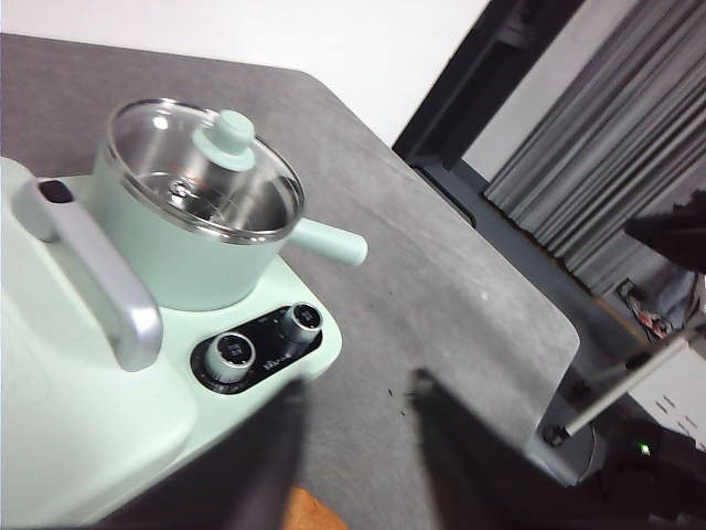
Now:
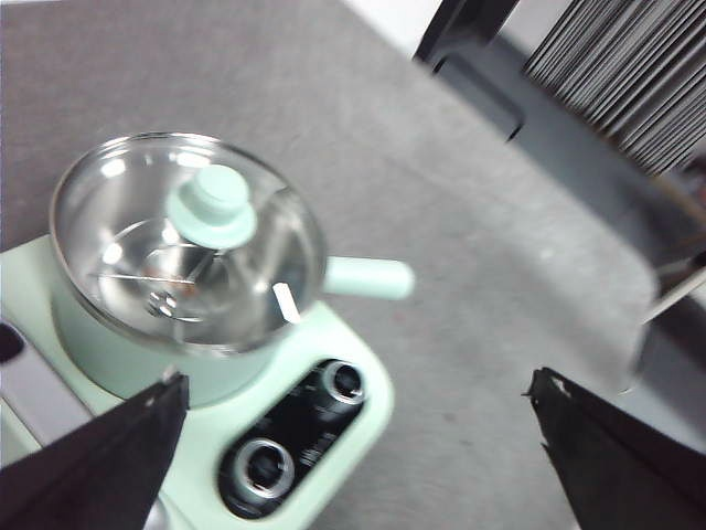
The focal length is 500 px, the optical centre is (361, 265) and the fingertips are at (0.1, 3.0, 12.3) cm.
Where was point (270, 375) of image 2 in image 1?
[246, 305]
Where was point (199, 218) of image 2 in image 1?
[217, 146]
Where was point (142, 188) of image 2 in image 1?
[172, 147]
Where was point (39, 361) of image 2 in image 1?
[84, 211]
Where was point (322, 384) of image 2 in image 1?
[287, 316]
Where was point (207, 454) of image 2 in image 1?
[187, 342]
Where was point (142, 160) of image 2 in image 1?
[177, 125]
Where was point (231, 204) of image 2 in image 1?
[243, 134]
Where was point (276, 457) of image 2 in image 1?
[245, 347]
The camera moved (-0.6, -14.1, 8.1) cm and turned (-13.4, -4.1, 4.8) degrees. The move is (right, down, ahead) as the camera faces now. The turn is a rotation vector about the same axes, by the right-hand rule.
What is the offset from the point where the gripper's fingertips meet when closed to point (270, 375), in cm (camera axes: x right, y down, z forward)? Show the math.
In image 1: (246, 305)
Lens distortion: small
Without the rotation = (246, 305) rotated by (13.4, 4.1, -4.8) degrees = (281, 196)
Parallax in y = 196 - 375 = -179 px
Pixels from centre = 196 - 265 = -69 px
Depth = (focal length * move down - pixels from centre * move ahead) / parallax = (500 * (-14.1) - (-69) * 8.1) / (-179) = (-7050 - (-558.9)) / (-179) = -6491.1 / (-179) = 36.3 cm
Right of the camera = (x - centre x) * depth / focal length = (270 - 361) * 36.3 / 500 = -6.6 cm
Down from the camera = (y - centre y) * depth / focal length = (375 - 265) * 36.3 / 500 = 8.0 cm
Offset = (right, down, depth) - fingertips = (-6.6, 8.0, 36.3) - (0.1, 3.0, 12.3) = (-6.7, 5.0, 24.0) cm
Would closing now pinch that exact spot? no
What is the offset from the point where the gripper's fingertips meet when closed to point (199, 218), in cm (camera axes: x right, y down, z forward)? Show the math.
In image 1: (217, 146)
Lens distortion: small
Without the rotation = (217, 146) rotated by (13.4, 4.1, -4.8) degrees = (230, 29)
Parallax in y = 29 - 218 = -189 px
Pixels from centre = 29 - 265 = -236 px
Depth = (focal length * move down - pixels from centre * move ahead) / parallax = (500 * (-14.1) - (-236) * 8.1) / (-189) = (-7050 - (-1911.6)) / (-189) = -5138.4 / (-189) = 27.2 cm
Right of the camera = (x - centre x) * depth / focal length = (199 - 361) * 27.2 / 500 = -8.8 cm
Down from the camera = (y - centre y) * depth / focal length = (218 - 265) * 27.2 / 500 = -2.6 cm
Offset = (right, down, depth) - fingertips = (-8.8, -2.6, 27.2) - (0.1, 3.0, 12.3) = (-8.9, -5.6, 14.9) cm
Would closing now pinch that exact spot? no
